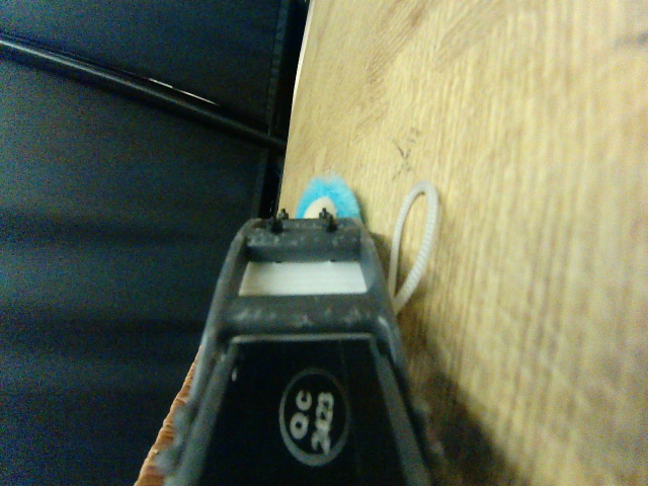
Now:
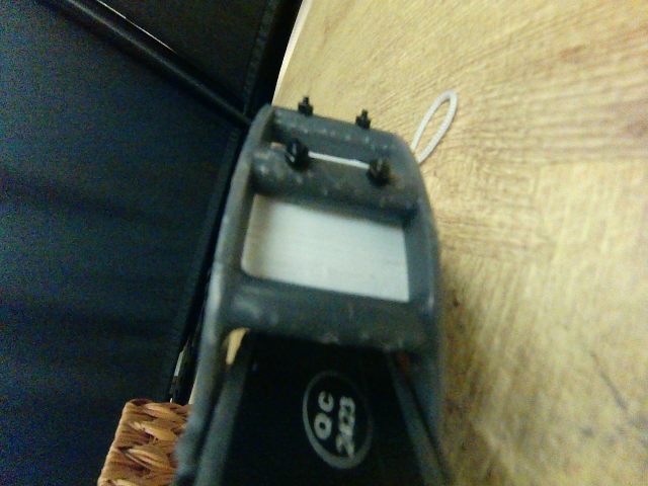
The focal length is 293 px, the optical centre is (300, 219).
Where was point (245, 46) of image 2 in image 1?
[262, 77]
